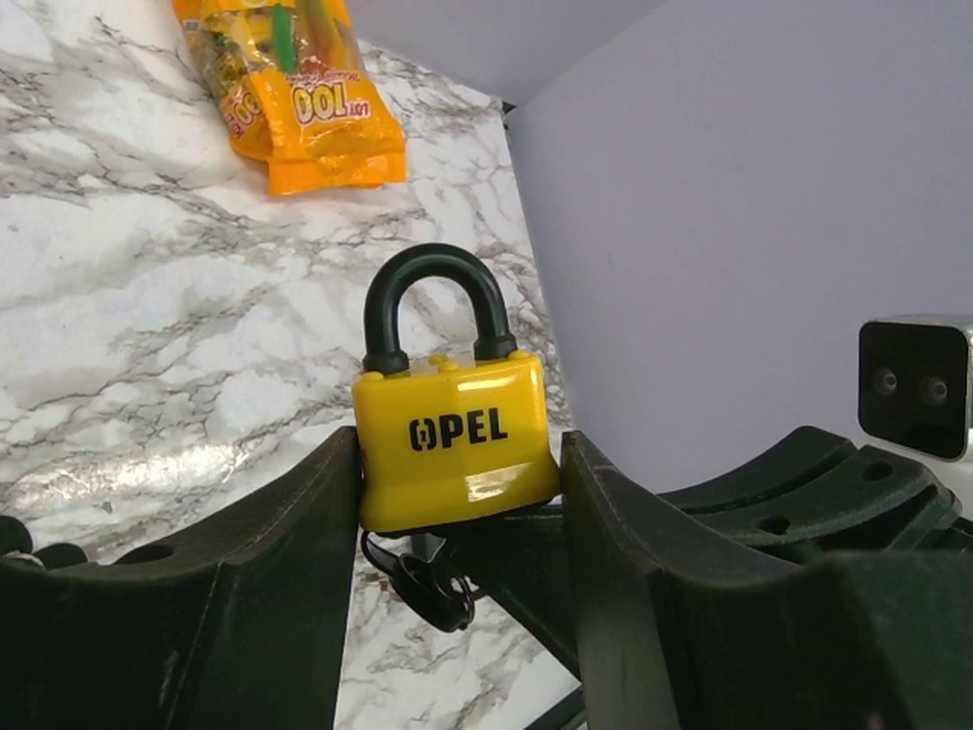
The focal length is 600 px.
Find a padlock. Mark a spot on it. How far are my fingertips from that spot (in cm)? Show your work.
Where the fingertips would meet: at (465, 447), depth: about 14.9 cm
Padlock: at (453, 441), depth: about 13.4 cm
Ahead = object depth - fingertip depth = 13.4 - 14.9 = -1.5 cm
Right of the fingertips: about -0.2 cm
Down from the fingertips: about -0.3 cm
Total distance = sqrt(ahead^2 + right^2 + down^2) = sqrt((-1.5)^2 + (-0.2)^2 + (-0.3)^2) = 1.5 cm
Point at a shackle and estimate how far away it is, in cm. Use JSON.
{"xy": [431, 259], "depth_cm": 14.0}
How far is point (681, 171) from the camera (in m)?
0.68
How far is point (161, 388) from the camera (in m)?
0.40
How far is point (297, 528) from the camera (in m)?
0.10
